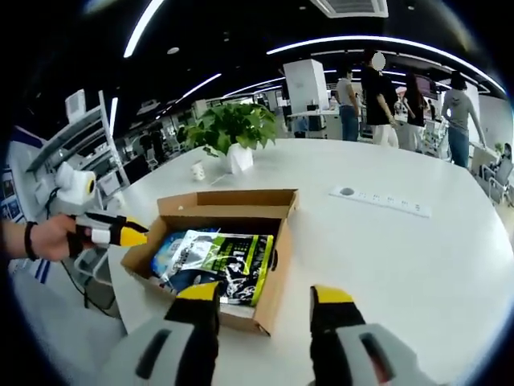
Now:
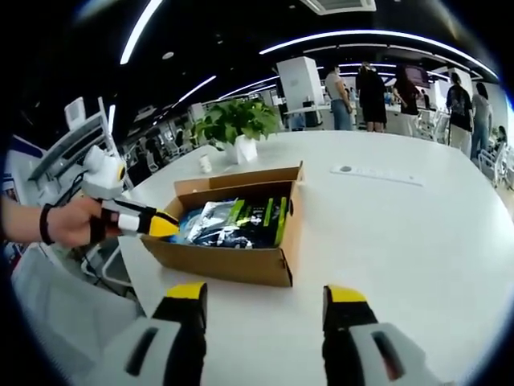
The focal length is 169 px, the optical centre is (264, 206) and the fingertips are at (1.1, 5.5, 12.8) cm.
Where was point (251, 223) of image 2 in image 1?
[230, 268]
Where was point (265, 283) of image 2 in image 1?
[243, 330]
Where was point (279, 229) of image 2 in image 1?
[259, 281]
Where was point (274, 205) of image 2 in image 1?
[258, 246]
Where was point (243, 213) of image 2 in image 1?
[223, 252]
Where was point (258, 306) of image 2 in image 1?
[235, 351]
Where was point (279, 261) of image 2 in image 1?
[253, 324]
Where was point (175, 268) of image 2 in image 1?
[158, 296]
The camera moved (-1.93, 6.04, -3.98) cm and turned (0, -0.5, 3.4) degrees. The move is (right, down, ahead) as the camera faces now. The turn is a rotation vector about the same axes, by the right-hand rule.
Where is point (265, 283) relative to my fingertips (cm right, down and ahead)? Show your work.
Same point in image 1: (243, 330)
Lens distortion: too large to triangulate
Estimated depth: about 23.0 cm
Right of the camera: about 0.2 cm
Down from the camera: about 11.2 cm
Offset = (right, down, depth) - fingertips = (0.2, 11.2, 23.0) - (1.1, 5.5, 12.8) = (-0.9, 5.7, 10.2) cm
Is that point where the fingertips would close? no
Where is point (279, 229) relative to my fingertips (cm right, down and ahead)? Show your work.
Same point in image 1: (259, 281)
Lens distortion: too large to triangulate
Estimated depth: about 23.4 cm
Right of the camera = (x - centre x) * depth / focal length = (279 - 264) * 23.4 / 169 = 2.1 cm
Down from the camera = (y - centre y) * depth / focal length = (229 - 206) * 23.4 / 169 = 3.2 cm
Offset = (right, down, depth) - fingertips = (2.1, 3.2, 23.4) - (1.1, 5.5, 12.8) = (1.0, -2.3, 10.6) cm
Is that point where the fingertips would close? no
